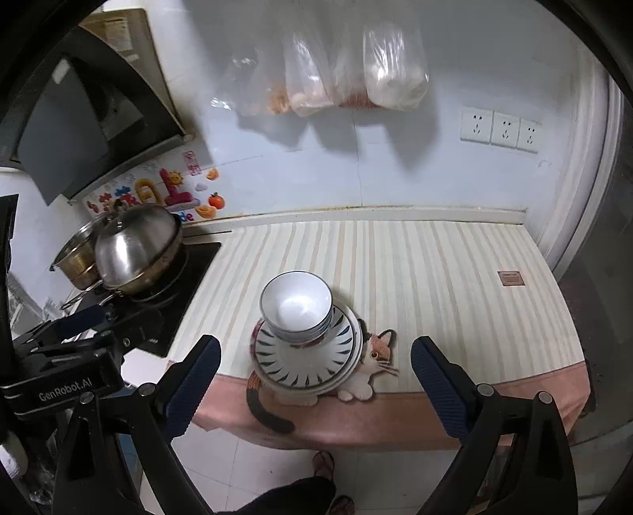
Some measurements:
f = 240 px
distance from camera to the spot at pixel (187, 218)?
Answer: The spot at pixel (187, 218) sits 777 millimeters from the camera.
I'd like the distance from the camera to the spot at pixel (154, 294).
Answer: From where the picture was taken, the spot at pixel (154, 294) is about 549 millimeters away.
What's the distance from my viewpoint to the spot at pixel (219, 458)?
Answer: In camera coordinates, the spot at pixel (219, 458) has a depth of 872 millimeters.
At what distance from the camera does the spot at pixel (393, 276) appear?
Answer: The spot at pixel (393, 276) sits 532 millimeters from the camera.
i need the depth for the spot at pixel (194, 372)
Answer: The spot at pixel (194, 372) has a depth from the camera of 87 millimeters.
